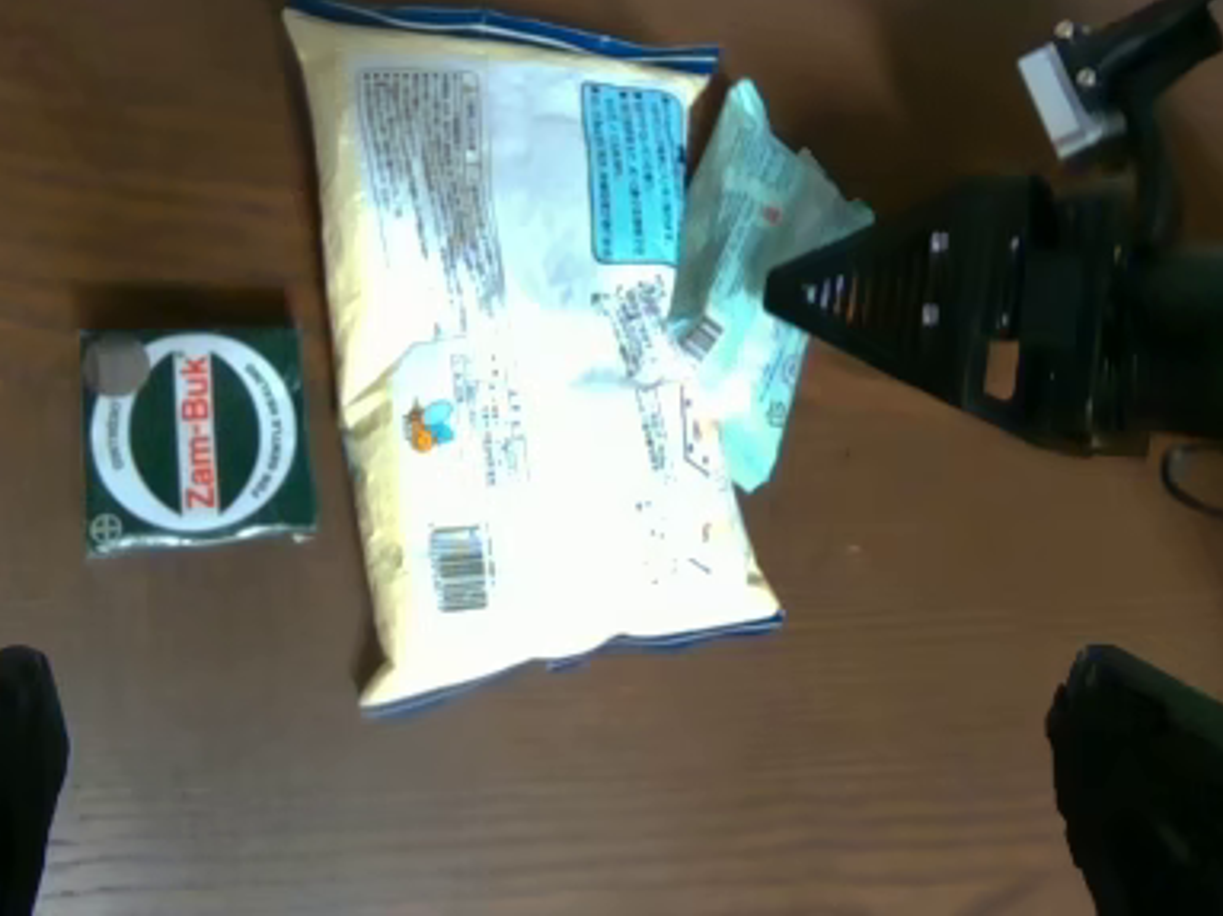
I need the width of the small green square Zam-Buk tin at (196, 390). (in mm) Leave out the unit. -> 58
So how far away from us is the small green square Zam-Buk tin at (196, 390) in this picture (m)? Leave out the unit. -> 0.294
